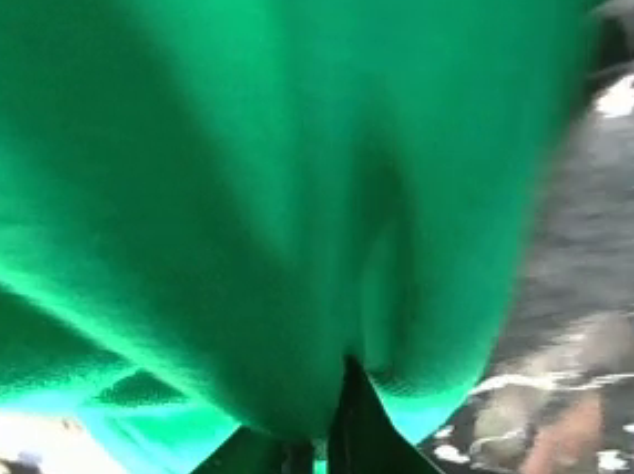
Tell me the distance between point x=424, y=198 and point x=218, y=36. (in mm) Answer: 26 mm
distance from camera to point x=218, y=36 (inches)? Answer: 2.8 in
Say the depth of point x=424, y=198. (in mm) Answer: 86 mm
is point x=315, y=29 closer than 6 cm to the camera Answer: No
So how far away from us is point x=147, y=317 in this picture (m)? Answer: 0.094 m
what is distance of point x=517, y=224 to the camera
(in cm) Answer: 9.0 cm
